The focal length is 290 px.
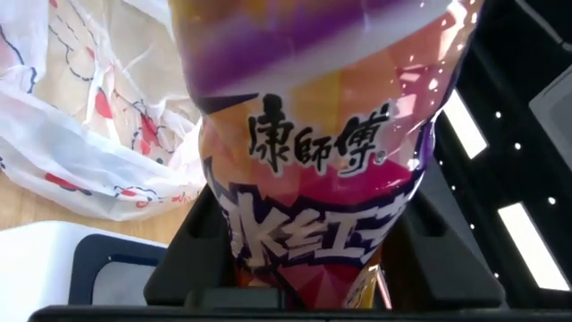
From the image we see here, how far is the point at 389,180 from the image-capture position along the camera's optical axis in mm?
62

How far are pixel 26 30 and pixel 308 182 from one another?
0.266 m

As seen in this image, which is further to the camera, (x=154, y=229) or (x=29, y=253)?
(x=154, y=229)

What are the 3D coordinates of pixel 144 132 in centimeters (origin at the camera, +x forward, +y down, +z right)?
(33.4, -3.3, -16.1)

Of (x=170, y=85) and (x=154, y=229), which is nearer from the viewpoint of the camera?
(x=154, y=229)

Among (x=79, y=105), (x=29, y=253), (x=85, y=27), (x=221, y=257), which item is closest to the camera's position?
(x=221, y=257)

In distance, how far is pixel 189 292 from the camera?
0.062 m

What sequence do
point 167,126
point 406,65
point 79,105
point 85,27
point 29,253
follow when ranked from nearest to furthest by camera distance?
point 406,65
point 29,253
point 79,105
point 85,27
point 167,126

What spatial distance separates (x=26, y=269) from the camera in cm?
12.0

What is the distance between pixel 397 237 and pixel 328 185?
0.126 feet

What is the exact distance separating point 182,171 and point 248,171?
10.41 inches

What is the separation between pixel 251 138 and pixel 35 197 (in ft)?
0.648

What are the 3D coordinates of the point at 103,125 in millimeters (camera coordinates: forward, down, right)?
(265, -33, -165)

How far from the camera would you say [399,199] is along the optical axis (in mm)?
66

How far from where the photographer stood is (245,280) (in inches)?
3.18

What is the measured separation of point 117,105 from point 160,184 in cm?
10.9

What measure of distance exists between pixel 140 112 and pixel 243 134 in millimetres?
327

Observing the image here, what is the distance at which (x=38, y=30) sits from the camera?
8.84 inches

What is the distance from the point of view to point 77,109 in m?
0.241

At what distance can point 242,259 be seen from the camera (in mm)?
77

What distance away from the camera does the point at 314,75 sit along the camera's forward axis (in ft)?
0.165

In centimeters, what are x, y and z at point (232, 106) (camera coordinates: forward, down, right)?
(5.6, -1.0, -1.0)

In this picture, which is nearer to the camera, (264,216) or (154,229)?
(264,216)
